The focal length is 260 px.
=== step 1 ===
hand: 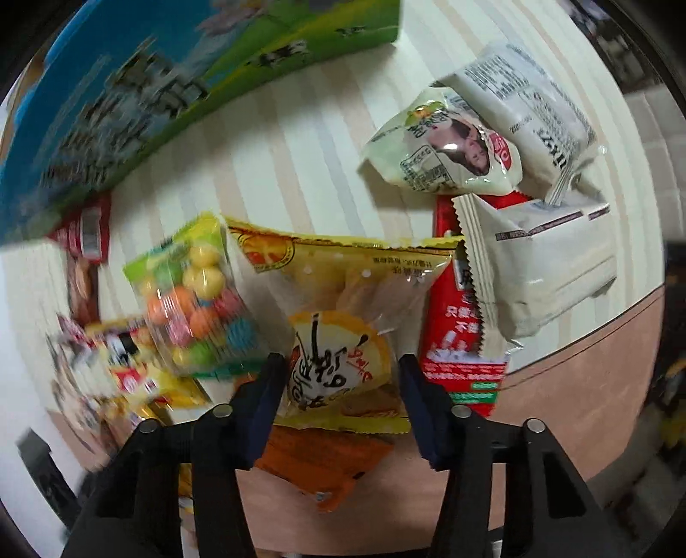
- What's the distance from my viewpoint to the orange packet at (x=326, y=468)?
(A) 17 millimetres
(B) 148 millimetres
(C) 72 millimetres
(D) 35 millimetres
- (B)
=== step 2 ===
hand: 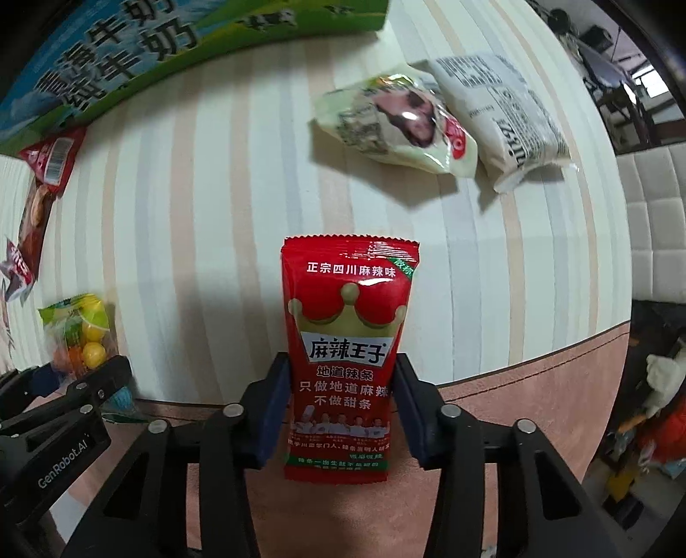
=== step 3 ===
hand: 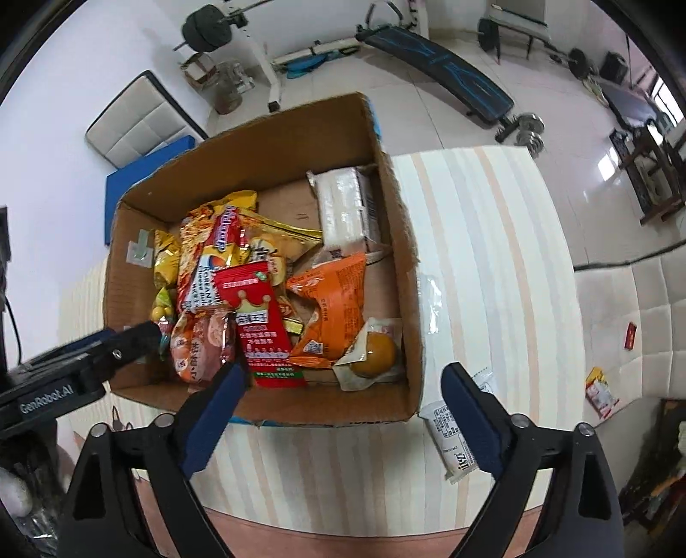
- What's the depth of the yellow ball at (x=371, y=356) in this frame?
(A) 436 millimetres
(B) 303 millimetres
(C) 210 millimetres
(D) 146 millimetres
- (C)
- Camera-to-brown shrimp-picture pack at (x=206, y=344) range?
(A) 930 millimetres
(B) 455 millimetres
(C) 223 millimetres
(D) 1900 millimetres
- (C)
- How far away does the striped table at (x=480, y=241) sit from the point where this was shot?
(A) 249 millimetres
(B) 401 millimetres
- (A)
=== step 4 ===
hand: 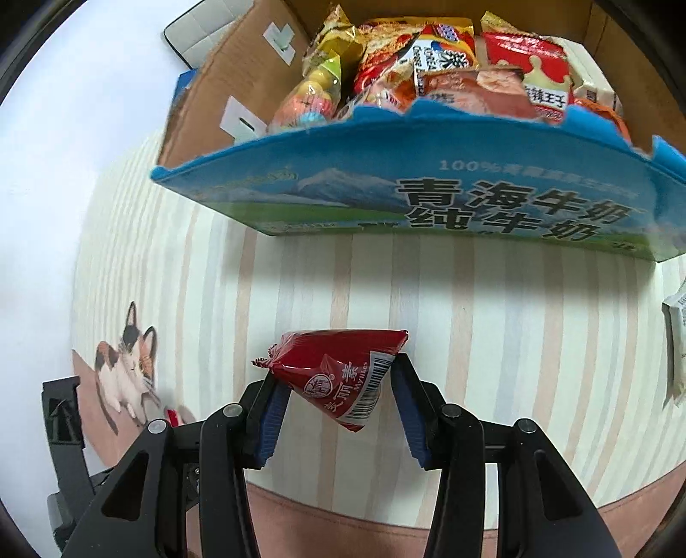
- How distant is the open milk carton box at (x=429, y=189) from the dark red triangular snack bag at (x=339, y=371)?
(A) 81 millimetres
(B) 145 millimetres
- (A)
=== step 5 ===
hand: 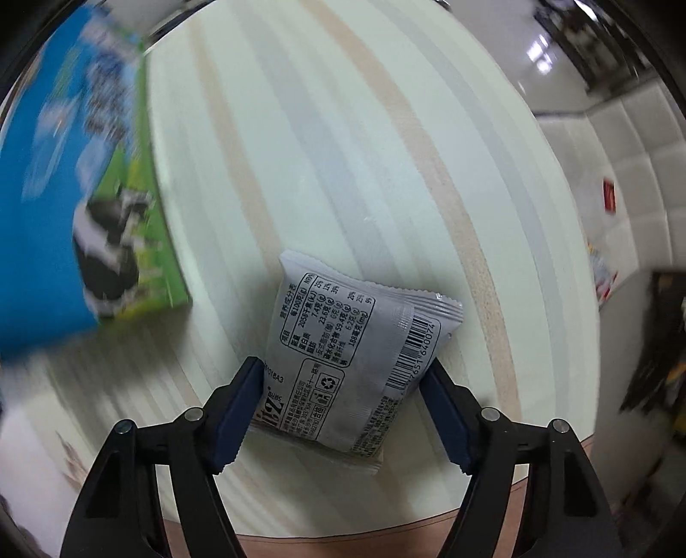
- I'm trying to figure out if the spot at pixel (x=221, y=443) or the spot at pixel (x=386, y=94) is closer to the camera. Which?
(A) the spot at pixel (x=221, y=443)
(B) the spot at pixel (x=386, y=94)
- (A)
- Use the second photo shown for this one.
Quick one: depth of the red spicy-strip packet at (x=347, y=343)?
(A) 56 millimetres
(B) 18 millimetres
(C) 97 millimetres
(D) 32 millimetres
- (C)
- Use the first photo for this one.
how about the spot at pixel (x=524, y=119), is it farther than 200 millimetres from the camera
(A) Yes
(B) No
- (B)
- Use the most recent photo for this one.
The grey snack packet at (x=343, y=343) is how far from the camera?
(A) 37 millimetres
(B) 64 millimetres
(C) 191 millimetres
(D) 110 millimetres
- (D)
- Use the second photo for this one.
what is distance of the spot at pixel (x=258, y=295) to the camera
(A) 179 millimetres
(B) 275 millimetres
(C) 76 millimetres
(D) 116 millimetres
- (D)
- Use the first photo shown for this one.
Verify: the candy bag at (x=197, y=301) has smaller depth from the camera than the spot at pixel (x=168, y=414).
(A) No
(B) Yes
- (B)
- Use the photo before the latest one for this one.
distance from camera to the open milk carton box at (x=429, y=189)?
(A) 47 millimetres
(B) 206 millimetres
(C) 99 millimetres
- (C)
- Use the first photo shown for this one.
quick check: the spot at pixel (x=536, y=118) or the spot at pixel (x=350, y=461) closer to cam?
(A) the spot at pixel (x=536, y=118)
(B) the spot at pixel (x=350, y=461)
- (A)
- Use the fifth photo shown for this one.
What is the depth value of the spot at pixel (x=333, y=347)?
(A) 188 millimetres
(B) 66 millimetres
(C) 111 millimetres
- (C)
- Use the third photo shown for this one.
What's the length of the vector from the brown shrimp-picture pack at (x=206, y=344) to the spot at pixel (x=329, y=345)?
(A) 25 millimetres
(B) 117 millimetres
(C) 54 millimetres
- (B)
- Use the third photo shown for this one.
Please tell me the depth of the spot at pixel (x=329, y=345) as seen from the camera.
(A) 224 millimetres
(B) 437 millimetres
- (A)
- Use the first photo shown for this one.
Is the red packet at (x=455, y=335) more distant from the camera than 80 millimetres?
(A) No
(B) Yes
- (B)
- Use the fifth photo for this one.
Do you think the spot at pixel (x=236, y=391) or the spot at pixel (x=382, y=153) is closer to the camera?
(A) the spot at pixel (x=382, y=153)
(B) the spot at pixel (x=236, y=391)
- (B)
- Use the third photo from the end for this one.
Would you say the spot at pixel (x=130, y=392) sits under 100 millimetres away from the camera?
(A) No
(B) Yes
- (A)
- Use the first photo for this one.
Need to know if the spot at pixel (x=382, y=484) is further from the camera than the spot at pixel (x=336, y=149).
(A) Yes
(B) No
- (A)
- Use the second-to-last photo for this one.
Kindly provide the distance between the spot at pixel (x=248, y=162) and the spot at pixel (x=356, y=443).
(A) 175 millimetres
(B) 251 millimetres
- (A)
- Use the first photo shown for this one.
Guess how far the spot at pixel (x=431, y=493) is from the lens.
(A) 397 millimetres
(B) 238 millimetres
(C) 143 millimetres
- (C)
